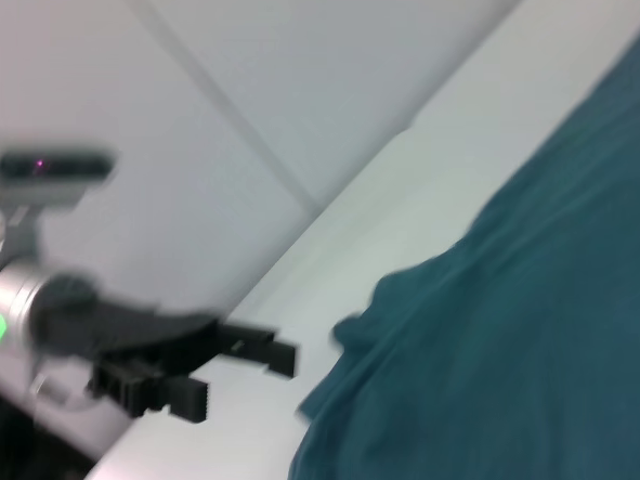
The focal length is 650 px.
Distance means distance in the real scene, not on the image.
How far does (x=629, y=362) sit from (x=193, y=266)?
1.870ft

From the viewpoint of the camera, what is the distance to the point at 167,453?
680 millimetres

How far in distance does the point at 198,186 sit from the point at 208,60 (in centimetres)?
15.2

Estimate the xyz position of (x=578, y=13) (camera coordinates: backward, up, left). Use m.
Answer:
(-0.749, 0.258, -0.295)

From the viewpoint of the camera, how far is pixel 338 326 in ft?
1.91

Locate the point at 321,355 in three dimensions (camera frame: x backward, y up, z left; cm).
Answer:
(-60.9, -10.8, -0.1)

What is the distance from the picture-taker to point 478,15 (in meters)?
0.91

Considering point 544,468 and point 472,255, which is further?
point 472,255

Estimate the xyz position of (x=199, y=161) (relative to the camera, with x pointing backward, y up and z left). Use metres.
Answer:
(-0.809, 0.096, 0.147)

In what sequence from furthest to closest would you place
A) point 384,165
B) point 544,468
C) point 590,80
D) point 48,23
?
point 384,165 > point 48,23 > point 590,80 > point 544,468

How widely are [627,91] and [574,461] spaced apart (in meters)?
0.35

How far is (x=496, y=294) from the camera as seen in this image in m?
0.48

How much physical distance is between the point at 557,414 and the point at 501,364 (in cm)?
6.0

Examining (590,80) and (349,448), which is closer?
(349,448)

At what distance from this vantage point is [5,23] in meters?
0.70

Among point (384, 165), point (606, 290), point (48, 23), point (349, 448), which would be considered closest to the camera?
point (606, 290)

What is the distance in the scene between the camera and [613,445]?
341mm

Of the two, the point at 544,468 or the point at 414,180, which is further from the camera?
the point at 414,180

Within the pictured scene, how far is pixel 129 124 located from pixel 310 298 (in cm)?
29.5

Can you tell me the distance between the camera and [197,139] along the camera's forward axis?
803 millimetres

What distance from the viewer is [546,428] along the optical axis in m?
0.38

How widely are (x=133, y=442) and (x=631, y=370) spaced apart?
0.56 m

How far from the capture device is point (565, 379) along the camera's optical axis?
39.1cm
